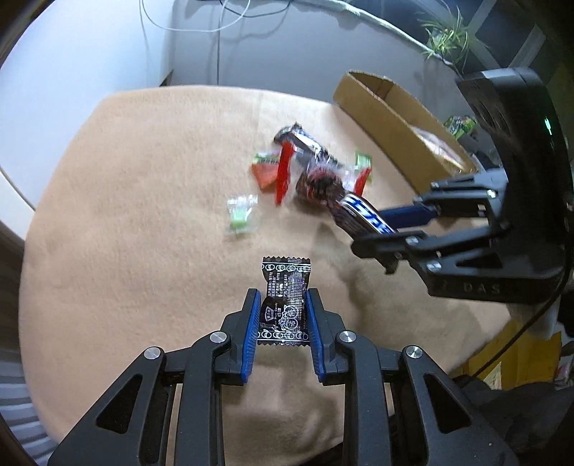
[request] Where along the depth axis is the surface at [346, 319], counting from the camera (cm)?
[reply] 16.6 centimetres.
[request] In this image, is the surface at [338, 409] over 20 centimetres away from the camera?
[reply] No.
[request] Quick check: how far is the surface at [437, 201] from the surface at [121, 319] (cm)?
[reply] 25.5 centimetres.
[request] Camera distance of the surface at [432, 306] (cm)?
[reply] 19.4 centimetres.
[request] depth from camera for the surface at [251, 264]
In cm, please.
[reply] 16.6 centimetres.
